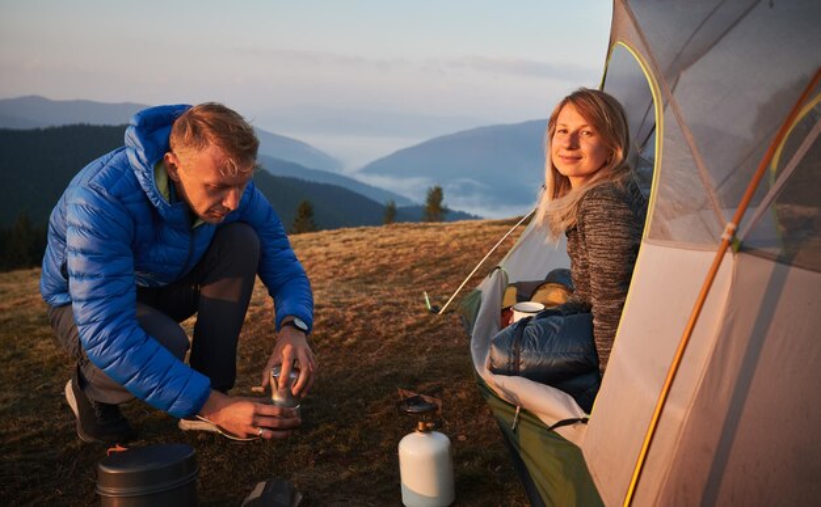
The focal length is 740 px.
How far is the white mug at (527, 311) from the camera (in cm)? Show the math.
Edge pixels: (510, 317), (544, 305)
True size ≈ 20.7 cm
Size in pixels = √((544 − 510)² + (317 − 305)²) = 36 px
Distance from the camera = focal length × true size / size in pixels = 740 × 20.7 / 36 = 425.5 cm
